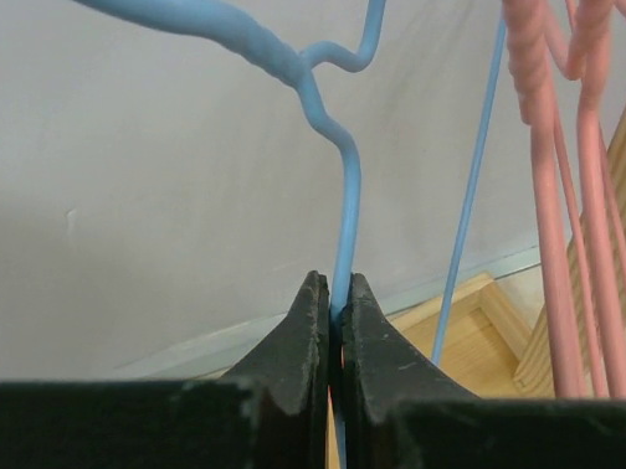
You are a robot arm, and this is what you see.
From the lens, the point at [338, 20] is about 13.8 in away.
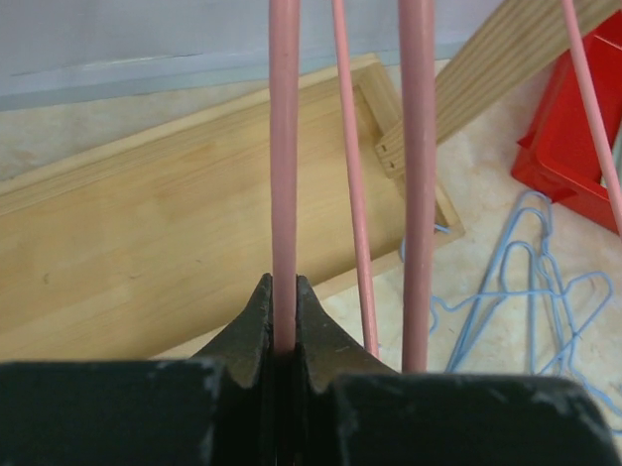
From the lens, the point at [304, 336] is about 3.6 in away.
